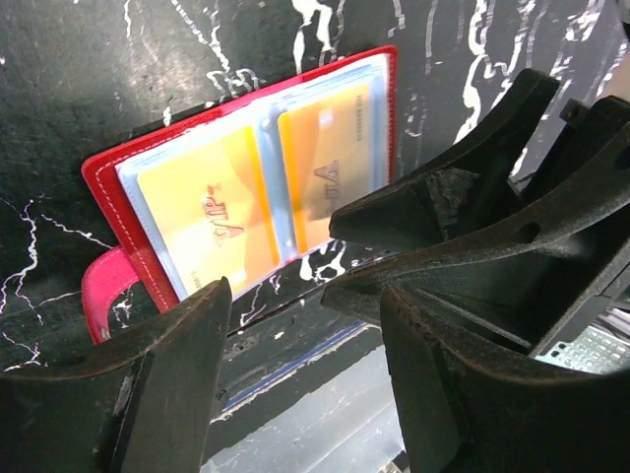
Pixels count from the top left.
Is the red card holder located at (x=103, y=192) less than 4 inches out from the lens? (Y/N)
N
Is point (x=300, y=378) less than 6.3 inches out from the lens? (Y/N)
N
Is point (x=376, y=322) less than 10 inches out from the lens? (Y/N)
Y
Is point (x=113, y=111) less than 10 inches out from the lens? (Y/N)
Y
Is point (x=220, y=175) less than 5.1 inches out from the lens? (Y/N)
N
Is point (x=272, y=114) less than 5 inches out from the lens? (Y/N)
N
